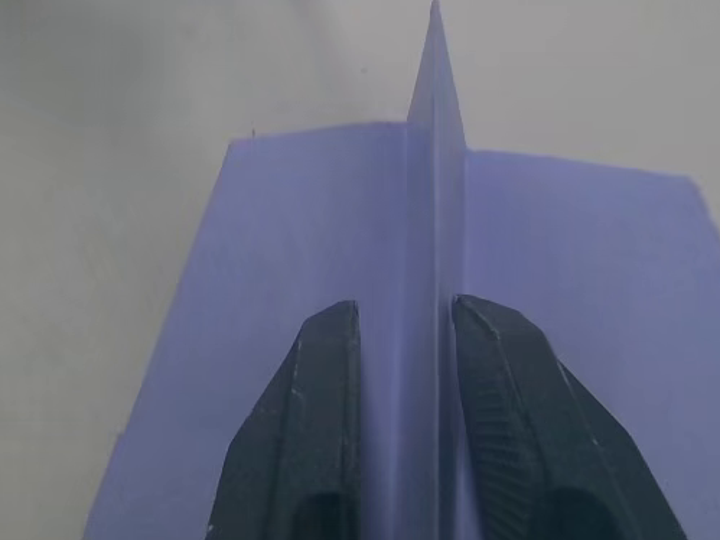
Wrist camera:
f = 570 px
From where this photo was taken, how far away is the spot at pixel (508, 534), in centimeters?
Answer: 6.4 cm
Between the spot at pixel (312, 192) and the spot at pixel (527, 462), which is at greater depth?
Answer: the spot at pixel (312, 192)
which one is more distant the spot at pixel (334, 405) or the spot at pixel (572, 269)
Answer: the spot at pixel (572, 269)
